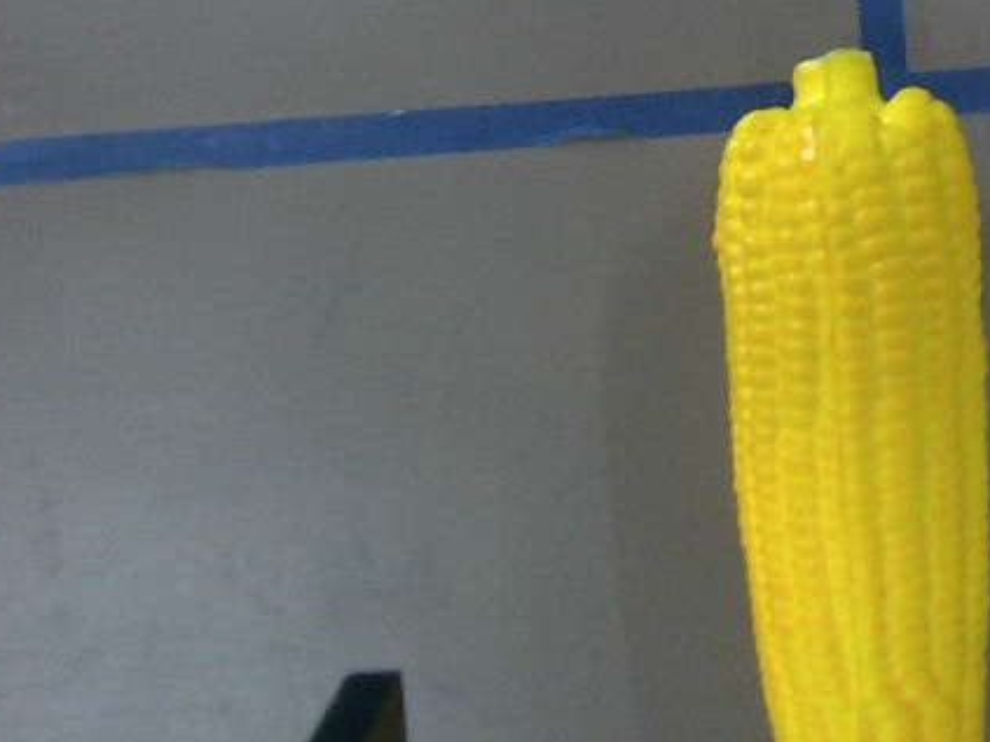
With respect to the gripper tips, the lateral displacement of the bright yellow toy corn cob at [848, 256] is 2.3 cm to the right.
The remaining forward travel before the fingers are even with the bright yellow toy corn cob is 3.8 cm.
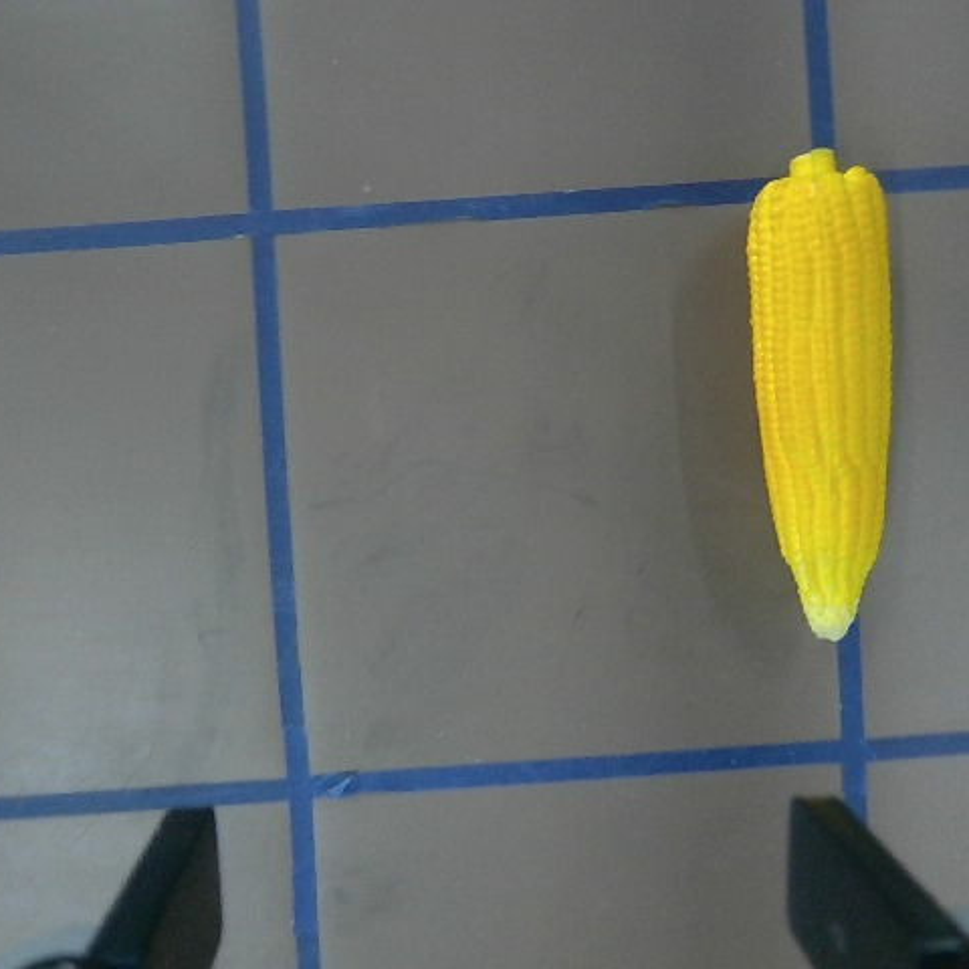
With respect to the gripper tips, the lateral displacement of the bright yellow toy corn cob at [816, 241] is 13.0 cm to the right.
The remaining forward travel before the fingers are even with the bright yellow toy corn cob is 20.0 cm.
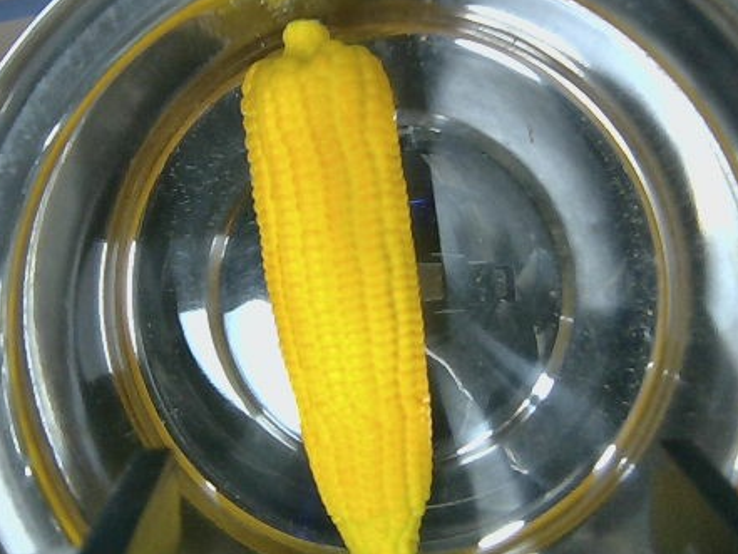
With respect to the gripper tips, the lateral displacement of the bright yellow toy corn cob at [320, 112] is 2.1 cm to the left.
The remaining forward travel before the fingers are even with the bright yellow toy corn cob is 7.6 cm.
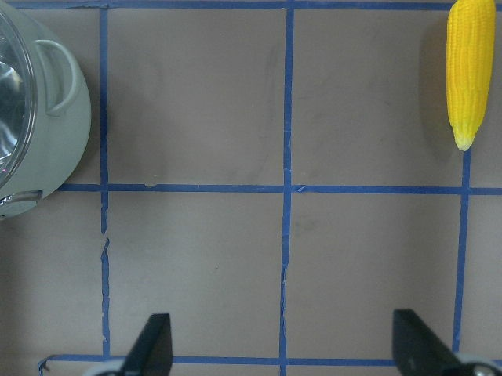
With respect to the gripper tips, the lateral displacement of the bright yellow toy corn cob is 24.4 cm to the right.
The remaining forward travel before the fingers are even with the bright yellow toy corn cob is 29.1 cm.
